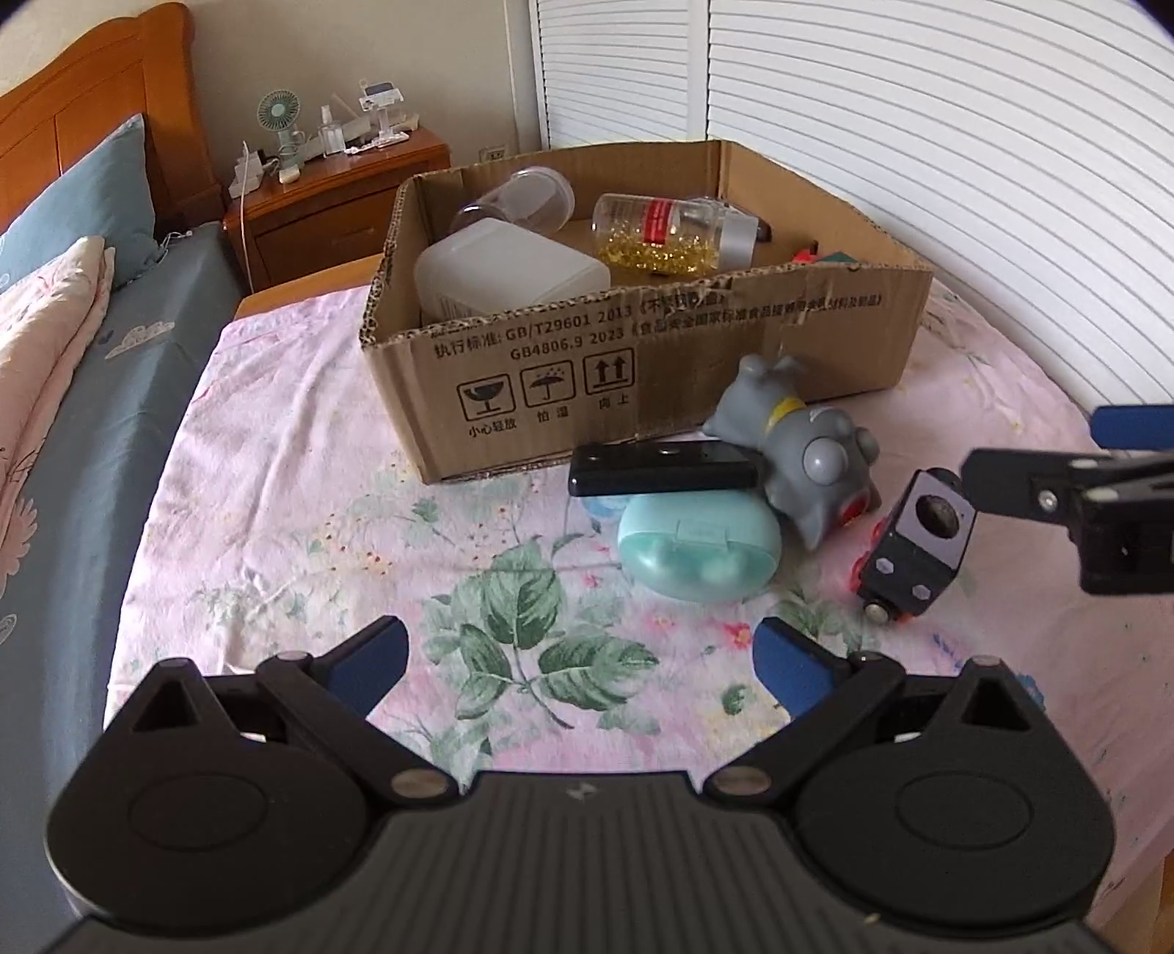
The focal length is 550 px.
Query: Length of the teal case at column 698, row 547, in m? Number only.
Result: 0.058
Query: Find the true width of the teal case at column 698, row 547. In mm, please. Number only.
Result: 40
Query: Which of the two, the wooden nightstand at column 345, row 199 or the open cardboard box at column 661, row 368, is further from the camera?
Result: wooden nightstand
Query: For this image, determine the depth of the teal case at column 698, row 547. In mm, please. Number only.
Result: 182
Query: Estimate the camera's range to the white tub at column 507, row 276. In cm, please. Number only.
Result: 23.8
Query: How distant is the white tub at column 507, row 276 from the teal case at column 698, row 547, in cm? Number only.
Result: 15.1
